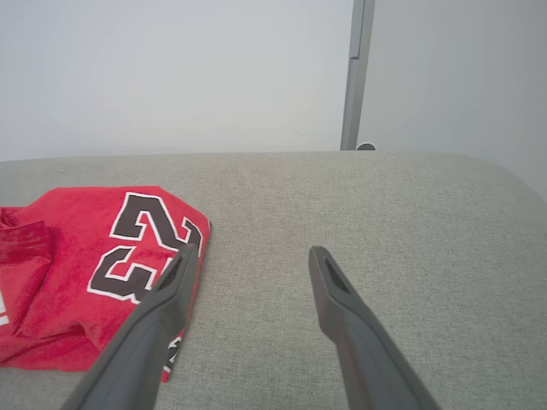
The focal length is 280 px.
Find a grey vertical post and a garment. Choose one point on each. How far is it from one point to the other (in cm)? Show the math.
Grey vertical post: pixel (362, 15), depth: about 50.8 cm
Garment: pixel (81, 248), depth: about 23.3 cm
Gap across the image: about 52.3 cm
Depth gap = 50.8 - 23.3 = 27.5 cm
Total distance = sqrt(gap across the image^2 + depth gap^2) = sqrt(52.3^2 + 27.5^2) = 59.1 cm
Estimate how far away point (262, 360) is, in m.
0.20
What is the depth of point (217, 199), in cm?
34.6
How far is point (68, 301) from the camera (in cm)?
20.9
